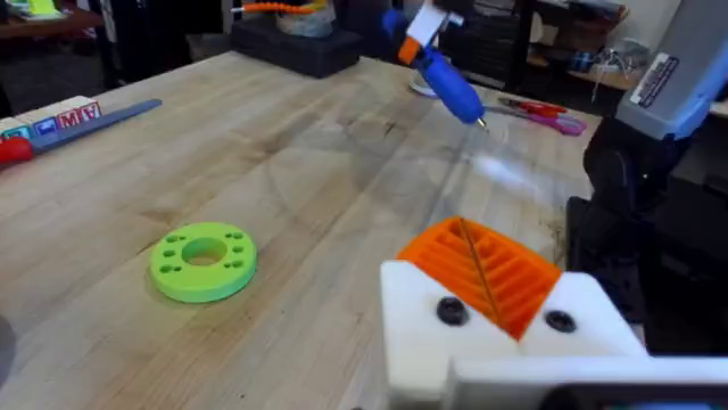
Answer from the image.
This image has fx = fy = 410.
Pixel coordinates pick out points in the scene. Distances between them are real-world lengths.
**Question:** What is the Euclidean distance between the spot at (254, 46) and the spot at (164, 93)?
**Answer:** It comes to 0.253 m.

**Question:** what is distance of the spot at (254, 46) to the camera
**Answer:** It's about 0.850 m away.

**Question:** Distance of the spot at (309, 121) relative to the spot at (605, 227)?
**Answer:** Looks like 0.438 m.

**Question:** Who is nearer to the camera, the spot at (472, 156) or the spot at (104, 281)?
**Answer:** The spot at (104, 281) is closer to the camera.

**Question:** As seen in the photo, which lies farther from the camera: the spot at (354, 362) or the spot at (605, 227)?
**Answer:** The spot at (605, 227) is more distant.

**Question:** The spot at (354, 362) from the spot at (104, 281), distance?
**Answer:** ~0.223 m

